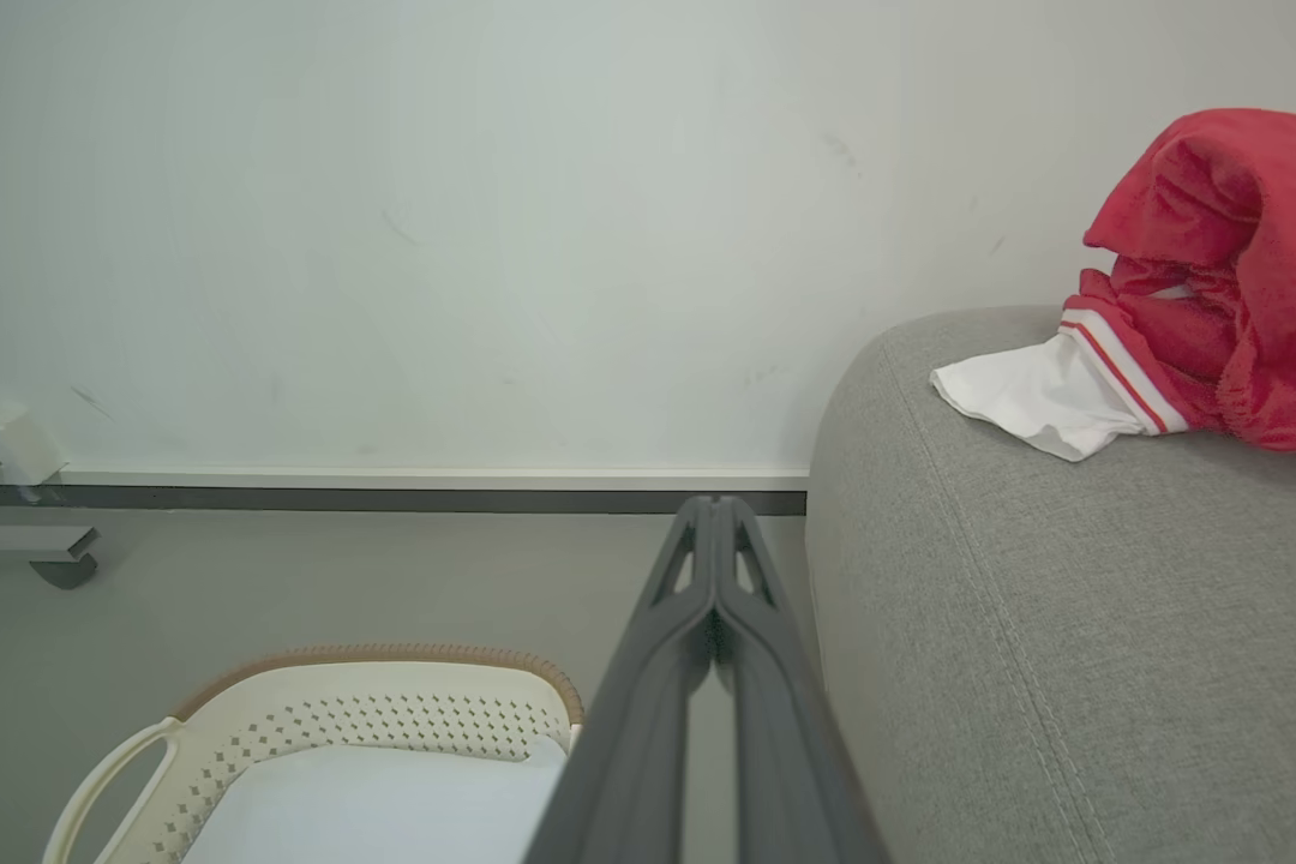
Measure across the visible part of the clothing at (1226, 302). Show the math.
Real size ≈ 15.3 cm
Opposite edges: (1212, 431), (1249, 109)
Apparent size = sqrt((1249 - 1212)^2 + (431 - 109)^2) = 324 px
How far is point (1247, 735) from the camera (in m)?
0.18
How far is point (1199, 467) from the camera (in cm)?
27.2
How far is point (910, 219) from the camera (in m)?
0.55
